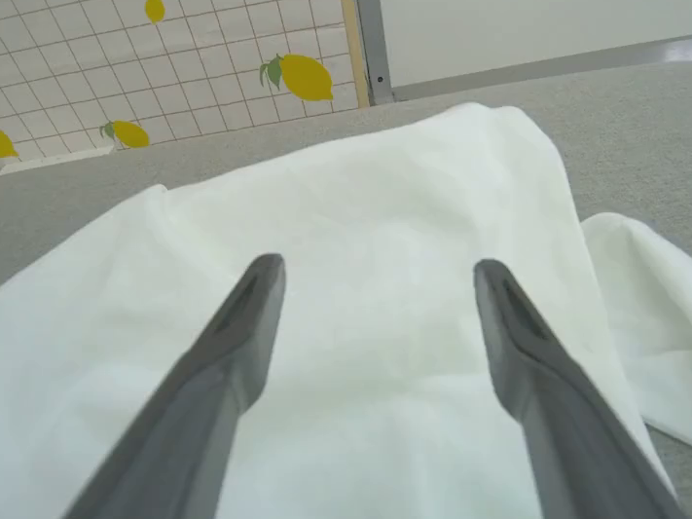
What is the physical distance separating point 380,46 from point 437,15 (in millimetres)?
127

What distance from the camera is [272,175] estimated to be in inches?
6.89

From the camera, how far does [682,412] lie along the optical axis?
14.5 cm

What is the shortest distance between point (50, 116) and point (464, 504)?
94.7 cm

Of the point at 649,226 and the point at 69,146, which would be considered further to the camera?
the point at 69,146

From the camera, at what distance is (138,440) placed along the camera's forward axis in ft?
0.21

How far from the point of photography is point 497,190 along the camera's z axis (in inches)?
6.59

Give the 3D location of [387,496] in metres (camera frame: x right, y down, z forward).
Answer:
(0.012, 0.065, 0.136)

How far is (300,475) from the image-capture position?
0.14 meters

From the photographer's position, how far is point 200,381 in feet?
0.24

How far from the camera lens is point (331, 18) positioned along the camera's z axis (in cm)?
73.7

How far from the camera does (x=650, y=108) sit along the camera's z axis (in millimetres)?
274

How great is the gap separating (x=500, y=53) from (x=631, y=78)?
0.72m

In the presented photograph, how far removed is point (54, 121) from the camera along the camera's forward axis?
33.04 inches

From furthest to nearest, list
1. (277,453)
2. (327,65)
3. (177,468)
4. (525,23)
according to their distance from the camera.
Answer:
(525,23) > (327,65) > (277,453) > (177,468)

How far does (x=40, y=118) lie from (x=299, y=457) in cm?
91.8

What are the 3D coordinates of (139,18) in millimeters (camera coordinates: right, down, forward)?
(-321, -376, 727)

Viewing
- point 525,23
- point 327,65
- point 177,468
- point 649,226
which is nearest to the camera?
point 177,468

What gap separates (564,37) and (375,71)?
1.302 feet

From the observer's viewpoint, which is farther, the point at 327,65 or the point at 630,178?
the point at 327,65

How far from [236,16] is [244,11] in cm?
1.6

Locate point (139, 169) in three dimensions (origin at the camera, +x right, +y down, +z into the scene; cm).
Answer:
(-13.5, -5.9, 31.4)
